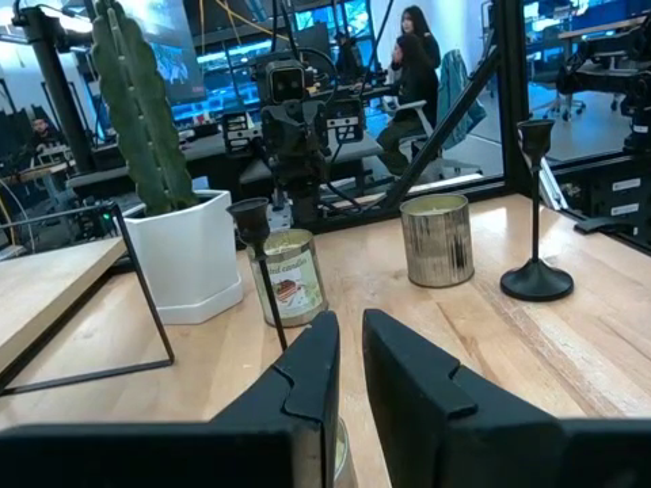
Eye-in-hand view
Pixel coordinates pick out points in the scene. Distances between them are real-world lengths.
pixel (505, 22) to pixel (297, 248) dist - 49cm
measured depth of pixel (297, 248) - 46cm
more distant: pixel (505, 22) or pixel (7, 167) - pixel (7, 167)
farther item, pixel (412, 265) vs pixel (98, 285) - pixel (98, 285)
